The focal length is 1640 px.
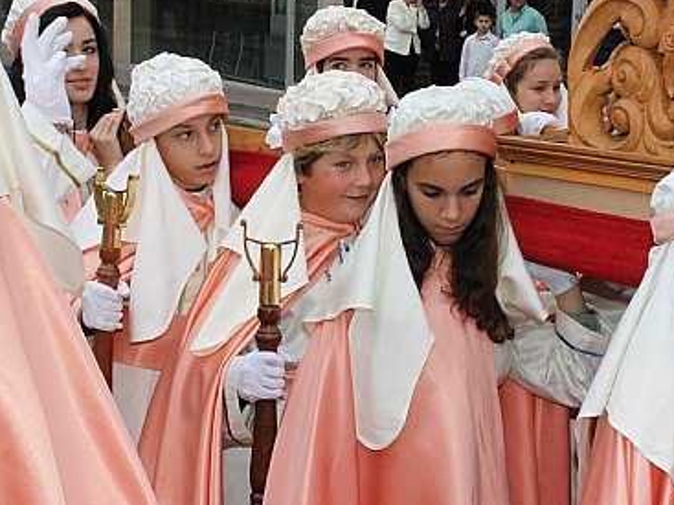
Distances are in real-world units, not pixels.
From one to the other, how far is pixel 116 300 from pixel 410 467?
91 centimetres

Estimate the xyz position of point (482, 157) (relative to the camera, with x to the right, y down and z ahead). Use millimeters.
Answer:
(364, -240, 4100)

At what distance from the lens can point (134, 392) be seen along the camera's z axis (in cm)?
489

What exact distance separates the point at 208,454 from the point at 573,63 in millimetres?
1458

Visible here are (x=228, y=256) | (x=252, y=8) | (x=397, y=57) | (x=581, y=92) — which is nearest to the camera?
(x=581, y=92)

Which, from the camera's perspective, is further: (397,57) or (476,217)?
(397,57)

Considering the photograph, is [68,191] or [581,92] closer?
[581,92]

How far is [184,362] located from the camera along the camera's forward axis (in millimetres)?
4581

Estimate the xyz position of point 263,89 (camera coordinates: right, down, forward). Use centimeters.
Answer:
(-94, -210, 2110)

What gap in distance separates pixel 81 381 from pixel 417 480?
138 centimetres

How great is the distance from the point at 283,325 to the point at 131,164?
33.5 inches

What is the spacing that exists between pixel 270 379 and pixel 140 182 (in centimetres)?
110

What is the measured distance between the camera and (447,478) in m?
4.05

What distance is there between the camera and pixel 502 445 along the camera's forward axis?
4.21m

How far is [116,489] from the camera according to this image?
292 cm

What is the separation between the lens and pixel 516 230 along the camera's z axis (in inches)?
163

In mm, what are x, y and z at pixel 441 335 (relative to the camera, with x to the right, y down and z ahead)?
(265, 209, 4143)

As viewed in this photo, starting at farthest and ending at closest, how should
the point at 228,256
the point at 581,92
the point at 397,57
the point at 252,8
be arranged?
1. the point at 252,8
2. the point at 397,57
3. the point at 228,256
4. the point at 581,92

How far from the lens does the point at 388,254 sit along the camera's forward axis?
4121 mm

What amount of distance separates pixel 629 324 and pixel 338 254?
123 cm

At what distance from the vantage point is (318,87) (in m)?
4.55

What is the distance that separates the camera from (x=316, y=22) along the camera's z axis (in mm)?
6114

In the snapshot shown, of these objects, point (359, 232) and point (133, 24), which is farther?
point (133, 24)
